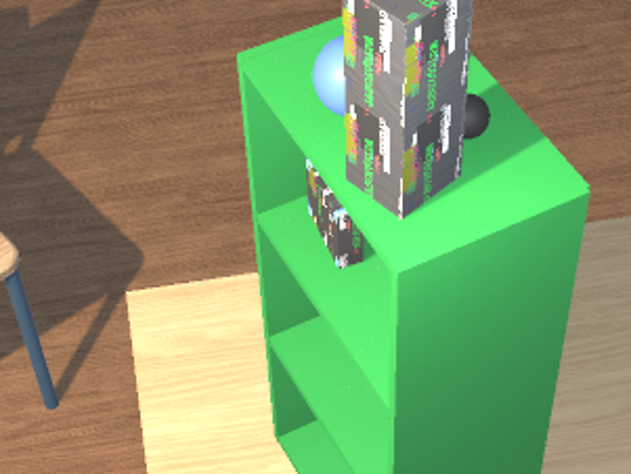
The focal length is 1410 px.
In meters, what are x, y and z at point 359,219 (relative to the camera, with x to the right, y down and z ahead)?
(0.037, -0.015, 1.184)

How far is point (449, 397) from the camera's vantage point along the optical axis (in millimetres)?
1320

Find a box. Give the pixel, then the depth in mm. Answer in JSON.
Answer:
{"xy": [405, 76], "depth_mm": 1063}

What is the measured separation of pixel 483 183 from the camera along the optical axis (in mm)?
1207

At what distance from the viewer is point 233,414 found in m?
1.826

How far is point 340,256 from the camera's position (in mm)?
1408

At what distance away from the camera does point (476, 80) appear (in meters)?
1.293

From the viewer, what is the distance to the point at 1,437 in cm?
285.4

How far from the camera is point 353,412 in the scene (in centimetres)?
155.7

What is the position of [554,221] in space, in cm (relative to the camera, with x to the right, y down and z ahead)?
(20.4, -1.4, 120.1)

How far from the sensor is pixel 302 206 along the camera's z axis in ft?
4.859
